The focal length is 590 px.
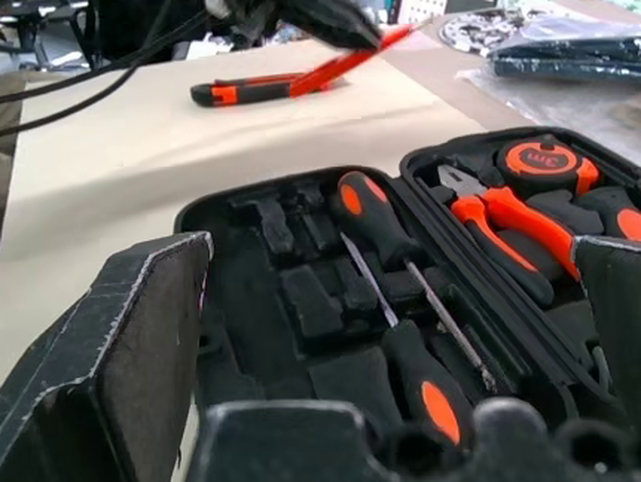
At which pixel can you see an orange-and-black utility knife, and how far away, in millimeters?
(250, 90), 593 millimeters

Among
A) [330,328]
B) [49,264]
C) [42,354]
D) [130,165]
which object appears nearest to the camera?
[42,354]

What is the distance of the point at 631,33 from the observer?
20.59 inches

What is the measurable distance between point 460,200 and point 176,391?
0.29 m

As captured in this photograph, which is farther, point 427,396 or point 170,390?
point 427,396

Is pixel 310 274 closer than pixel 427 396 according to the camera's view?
No

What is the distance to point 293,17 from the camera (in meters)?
0.40

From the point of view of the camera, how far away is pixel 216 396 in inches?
9.82

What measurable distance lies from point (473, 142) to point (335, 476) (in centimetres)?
39.3

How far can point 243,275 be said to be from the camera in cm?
33.5

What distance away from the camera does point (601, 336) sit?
9.2cm

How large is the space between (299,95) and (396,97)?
0.10 metres

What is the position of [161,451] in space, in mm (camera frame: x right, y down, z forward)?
(-20, 26, 74)

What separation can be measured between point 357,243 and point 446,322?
3.28 inches

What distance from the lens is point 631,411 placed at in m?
0.08

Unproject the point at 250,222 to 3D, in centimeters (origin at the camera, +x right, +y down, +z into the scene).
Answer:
(-4.4, -1.2, 38.0)

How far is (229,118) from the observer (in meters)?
0.57

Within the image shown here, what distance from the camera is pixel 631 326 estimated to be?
0.08 meters
